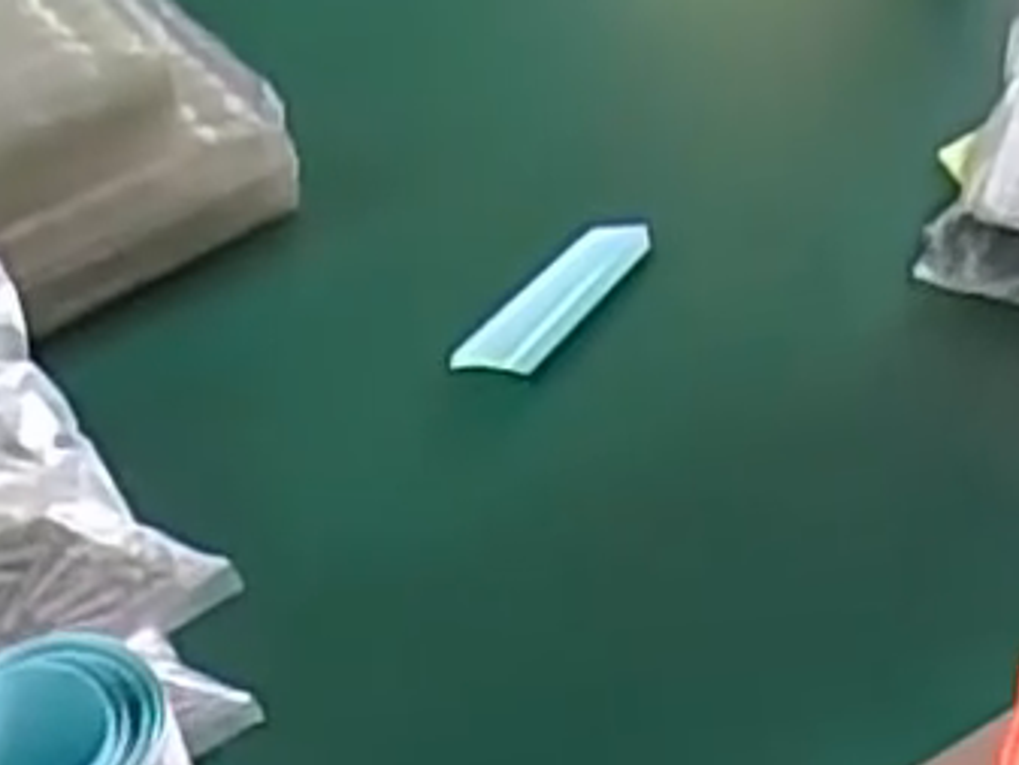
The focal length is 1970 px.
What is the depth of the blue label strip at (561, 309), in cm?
76.8
